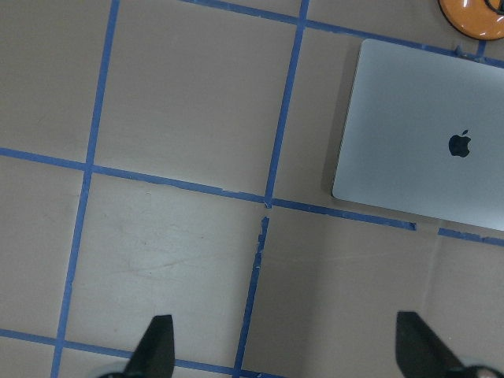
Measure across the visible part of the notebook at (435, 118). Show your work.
True span ≈ 21.3 cm
Edges: (417, 213), (447, 56)
Span in pixels = √((447 − 417)² + (213 − 56)²) = 160 px
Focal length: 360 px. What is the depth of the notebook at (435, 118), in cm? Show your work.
Distance = focal length × true span ÷ span in pixels = 360 × 21.3 ÷ 160 = 47.9 cm
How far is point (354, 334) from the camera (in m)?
0.503
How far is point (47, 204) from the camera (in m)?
0.475
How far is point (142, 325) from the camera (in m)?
0.489
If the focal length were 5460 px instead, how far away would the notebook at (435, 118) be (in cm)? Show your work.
Distance = focal length × true span ÷ span in pixels = 5460 × 21.3 ÷ 160 = 726.9 cm
